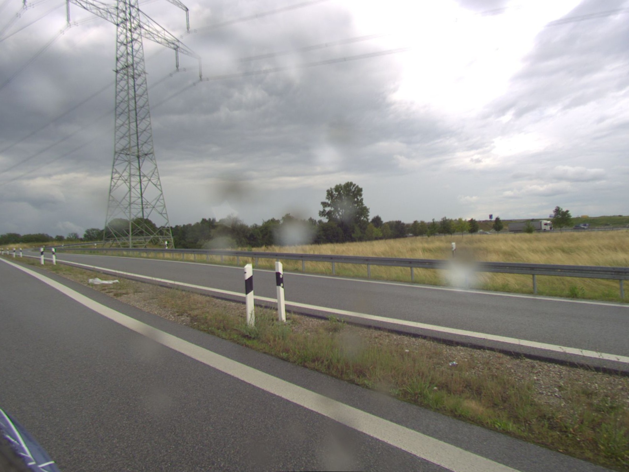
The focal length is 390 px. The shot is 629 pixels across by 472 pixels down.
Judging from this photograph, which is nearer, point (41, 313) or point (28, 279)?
point (41, 313)

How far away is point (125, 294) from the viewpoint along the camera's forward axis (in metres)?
11.0

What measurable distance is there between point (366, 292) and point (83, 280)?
36.8 feet

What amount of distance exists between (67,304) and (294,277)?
302 inches

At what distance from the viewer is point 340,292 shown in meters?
10.7

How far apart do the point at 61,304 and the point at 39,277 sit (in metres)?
9.11

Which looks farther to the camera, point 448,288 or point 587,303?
point 448,288

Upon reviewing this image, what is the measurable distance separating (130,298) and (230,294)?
2596 millimetres

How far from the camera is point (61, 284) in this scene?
13342 mm

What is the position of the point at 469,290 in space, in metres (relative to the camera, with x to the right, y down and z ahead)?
(4.50, 1.53, 11.26)

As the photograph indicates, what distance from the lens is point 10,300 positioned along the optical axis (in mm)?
10246

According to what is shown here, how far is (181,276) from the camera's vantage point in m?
16.2

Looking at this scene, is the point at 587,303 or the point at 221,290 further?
the point at 221,290

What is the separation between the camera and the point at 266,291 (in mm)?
11013

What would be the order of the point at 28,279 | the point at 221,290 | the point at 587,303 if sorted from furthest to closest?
the point at 28,279 → the point at 221,290 → the point at 587,303

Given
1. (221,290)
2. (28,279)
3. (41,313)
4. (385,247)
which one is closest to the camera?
(41,313)

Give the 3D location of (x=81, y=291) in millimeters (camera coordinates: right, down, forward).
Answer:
(-6706, 1559, 11494)

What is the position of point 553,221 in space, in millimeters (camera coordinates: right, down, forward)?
(48325, -2780, 77832)

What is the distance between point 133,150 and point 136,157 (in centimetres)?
140

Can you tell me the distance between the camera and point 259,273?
1680cm

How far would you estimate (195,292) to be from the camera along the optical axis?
34.2 ft

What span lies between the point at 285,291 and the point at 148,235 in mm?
76569

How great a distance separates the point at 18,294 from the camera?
11.3m
